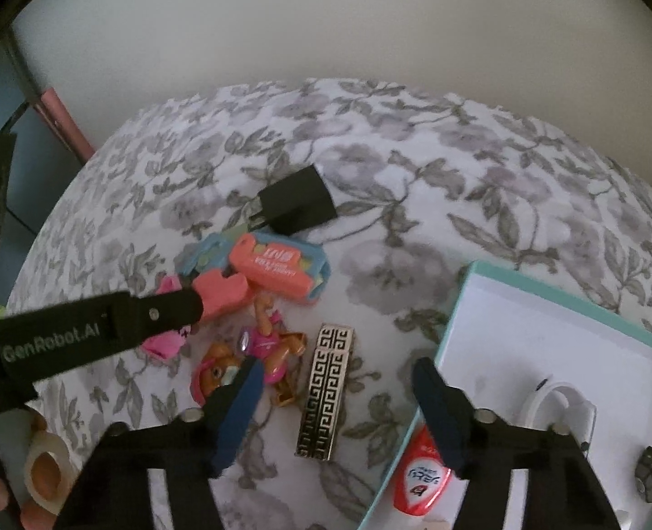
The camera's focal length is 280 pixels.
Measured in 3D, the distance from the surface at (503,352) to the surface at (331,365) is 10.9 centimeters.
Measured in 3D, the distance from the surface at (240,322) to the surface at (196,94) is 54.4 centimeters.
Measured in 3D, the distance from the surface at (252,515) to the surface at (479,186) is 29.4 centimeters.
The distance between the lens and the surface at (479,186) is 19.5 centimeters.
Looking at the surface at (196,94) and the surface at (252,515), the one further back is the surface at (196,94).
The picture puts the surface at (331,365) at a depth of 15.1 centimeters.
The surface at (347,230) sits 21.2 centimeters from the camera.
